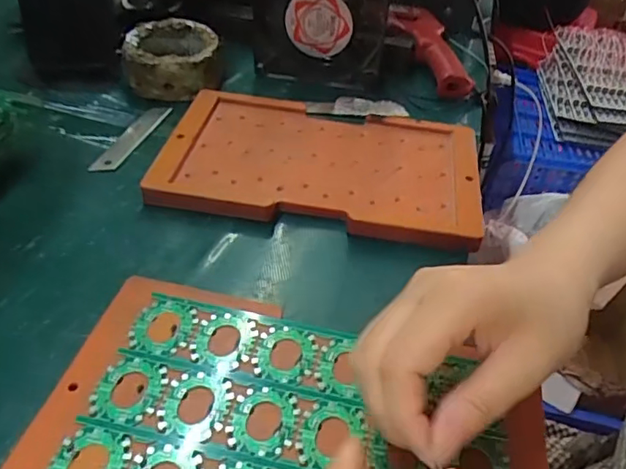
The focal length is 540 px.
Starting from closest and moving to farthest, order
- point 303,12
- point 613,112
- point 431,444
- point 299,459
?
point 431,444
point 299,459
point 303,12
point 613,112

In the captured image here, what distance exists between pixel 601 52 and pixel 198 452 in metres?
1.185

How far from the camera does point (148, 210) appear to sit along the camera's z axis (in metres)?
0.386

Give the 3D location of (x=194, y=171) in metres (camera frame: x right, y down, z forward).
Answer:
(-0.087, -0.046, 0.404)

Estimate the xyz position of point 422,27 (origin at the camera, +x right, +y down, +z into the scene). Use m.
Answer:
(0.116, -0.220, 0.572)

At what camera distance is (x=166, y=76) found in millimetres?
467

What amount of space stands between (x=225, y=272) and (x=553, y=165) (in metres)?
0.873

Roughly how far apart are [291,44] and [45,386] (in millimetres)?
353

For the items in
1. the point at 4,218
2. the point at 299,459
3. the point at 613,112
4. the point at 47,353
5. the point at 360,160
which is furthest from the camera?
the point at 613,112

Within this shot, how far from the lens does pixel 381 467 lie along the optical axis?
249 mm

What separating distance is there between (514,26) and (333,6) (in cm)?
97.3

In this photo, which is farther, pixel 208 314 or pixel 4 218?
pixel 4 218

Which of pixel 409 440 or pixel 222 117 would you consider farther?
pixel 222 117

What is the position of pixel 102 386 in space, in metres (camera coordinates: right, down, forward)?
(-0.103, 0.075, 0.274)

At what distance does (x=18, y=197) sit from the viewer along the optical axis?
15.17 inches

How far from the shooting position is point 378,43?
0.536 metres

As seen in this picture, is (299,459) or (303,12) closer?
(299,459)

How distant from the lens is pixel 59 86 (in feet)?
1.608

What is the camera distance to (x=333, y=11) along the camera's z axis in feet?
1.546

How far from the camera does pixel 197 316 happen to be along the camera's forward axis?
30.8 centimetres

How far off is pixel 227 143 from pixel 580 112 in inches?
33.14

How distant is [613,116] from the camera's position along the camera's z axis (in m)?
0.997

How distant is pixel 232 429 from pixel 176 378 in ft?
0.134
